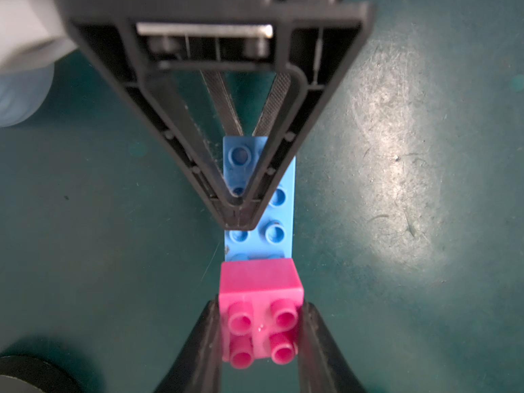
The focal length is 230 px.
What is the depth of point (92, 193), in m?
0.179
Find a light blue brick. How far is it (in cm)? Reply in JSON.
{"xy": [264, 242], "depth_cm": 10.4}
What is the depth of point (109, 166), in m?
0.175
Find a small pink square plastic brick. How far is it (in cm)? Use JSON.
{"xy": [260, 291], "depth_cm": 8.3}
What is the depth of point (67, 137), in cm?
17.1
